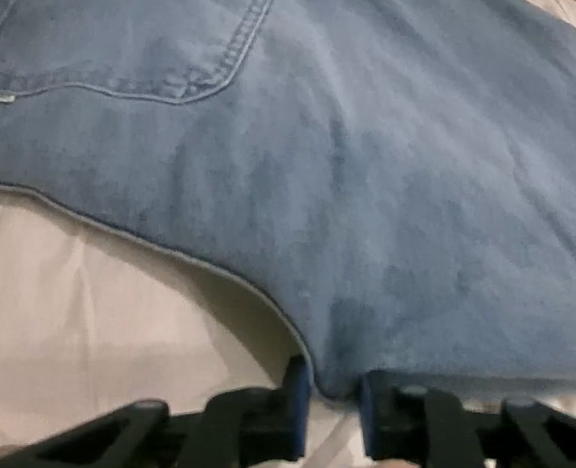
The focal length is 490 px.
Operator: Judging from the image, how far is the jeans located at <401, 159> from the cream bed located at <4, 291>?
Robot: Estimated: 7 inches.
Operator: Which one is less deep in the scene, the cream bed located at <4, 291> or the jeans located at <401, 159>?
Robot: That would be the cream bed.
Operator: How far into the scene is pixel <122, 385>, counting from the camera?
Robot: The camera is 7 inches from pixel <122, 385>.
